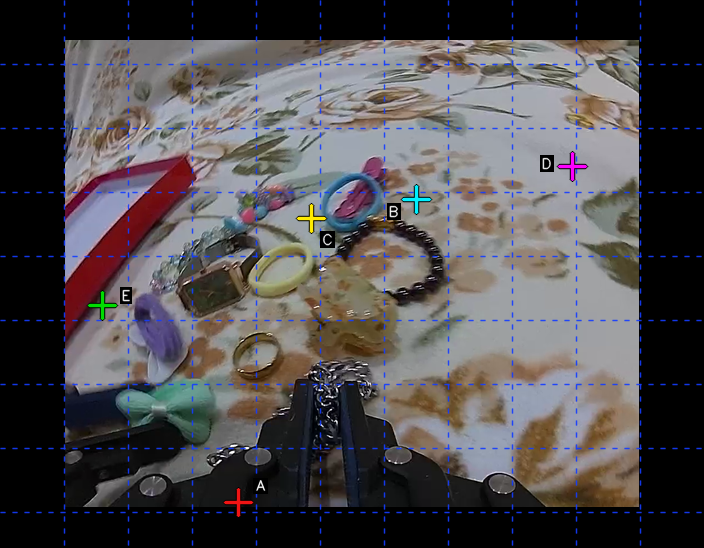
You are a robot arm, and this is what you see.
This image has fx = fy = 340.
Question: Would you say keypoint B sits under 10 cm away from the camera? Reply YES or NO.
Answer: NO

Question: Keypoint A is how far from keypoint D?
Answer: 26.4 cm

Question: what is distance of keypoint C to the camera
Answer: 22.4 cm

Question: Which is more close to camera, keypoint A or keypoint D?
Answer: Keypoint A

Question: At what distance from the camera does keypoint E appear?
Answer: 21.8 cm

